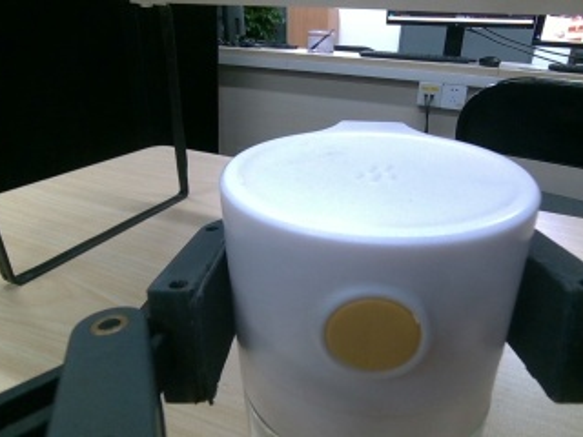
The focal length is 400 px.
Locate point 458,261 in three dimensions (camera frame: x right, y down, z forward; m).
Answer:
(0.025, 0.006, 0.057)

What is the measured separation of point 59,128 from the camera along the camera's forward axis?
1374 millimetres

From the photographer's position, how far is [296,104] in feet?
5.332

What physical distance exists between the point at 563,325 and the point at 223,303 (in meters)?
0.064

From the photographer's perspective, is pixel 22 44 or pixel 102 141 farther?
pixel 102 141

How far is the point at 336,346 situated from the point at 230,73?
1.773 metres

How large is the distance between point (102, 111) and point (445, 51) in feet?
4.643

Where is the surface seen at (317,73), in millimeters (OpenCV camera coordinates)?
(106, -566, 1536)

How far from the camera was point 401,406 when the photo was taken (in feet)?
0.222

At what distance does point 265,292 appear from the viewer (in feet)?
0.223

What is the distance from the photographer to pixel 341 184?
7.0cm

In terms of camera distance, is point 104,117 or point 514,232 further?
point 104,117

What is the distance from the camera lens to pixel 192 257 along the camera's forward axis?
8.2 cm

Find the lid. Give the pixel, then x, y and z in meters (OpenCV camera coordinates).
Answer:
[378,188], at (0.015, -0.005, 0.069)

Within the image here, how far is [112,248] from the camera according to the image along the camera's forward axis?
0.364 meters

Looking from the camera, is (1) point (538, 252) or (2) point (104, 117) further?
(2) point (104, 117)

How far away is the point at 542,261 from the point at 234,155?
1.824 m

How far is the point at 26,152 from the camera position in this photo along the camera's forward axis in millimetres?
1307
